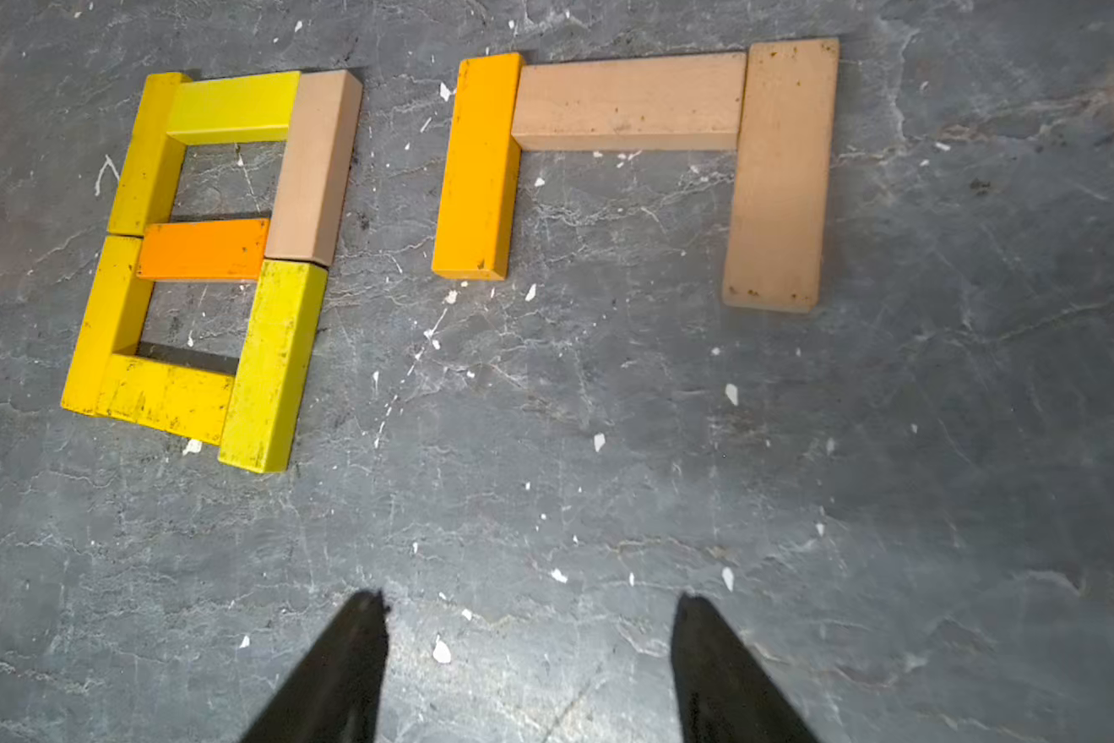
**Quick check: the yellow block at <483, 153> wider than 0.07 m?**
No

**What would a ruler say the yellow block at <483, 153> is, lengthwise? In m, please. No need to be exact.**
About 0.09 m

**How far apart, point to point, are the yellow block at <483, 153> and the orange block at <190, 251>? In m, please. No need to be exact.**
About 0.17 m

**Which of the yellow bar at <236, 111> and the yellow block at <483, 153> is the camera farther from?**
The yellow bar

